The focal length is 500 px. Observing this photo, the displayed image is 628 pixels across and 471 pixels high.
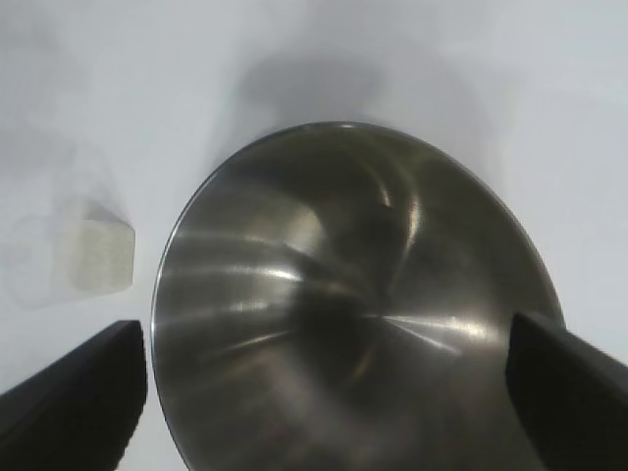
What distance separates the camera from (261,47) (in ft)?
1.14

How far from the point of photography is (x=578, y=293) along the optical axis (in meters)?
0.28

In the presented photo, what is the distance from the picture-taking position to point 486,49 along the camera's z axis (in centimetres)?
32.0

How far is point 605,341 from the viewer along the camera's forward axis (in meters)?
0.27

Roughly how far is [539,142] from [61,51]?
382 mm

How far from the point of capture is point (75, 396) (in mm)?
90

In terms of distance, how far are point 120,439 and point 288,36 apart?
0.29m

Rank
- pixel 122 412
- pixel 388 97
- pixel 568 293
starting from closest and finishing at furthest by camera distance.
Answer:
pixel 122 412 < pixel 568 293 < pixel 388 97

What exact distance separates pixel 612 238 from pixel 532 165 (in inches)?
2.33

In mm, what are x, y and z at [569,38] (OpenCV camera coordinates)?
(149, -110, 300)

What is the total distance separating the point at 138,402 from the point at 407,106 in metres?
0.27

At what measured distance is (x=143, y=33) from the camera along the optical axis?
0.39 m

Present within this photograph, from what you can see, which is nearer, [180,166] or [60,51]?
[180,166]

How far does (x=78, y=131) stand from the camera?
412 millimetres

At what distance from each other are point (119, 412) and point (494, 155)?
26.5 centimetres

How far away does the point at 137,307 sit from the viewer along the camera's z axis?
1.184ft

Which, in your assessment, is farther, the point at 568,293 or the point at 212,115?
the point at 212,115

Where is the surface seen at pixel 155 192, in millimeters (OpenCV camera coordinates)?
(-120, -24, 374)

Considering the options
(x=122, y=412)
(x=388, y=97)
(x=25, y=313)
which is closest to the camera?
(x=122, y=412)

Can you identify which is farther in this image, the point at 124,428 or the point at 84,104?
the point at 84,104

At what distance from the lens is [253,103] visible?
345mm

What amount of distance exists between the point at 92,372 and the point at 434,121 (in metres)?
0.28

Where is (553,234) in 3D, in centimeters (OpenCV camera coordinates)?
(13.6, 0.5, 29.1)
